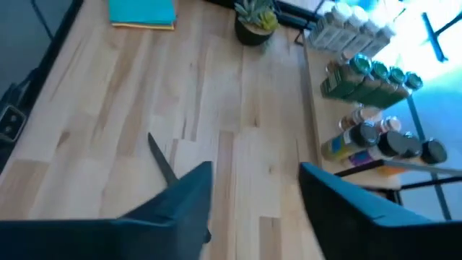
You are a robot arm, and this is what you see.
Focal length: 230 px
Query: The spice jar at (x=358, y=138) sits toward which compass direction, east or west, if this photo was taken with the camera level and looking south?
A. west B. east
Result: A. west
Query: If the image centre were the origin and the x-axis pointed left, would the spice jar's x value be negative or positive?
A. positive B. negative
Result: B. negative
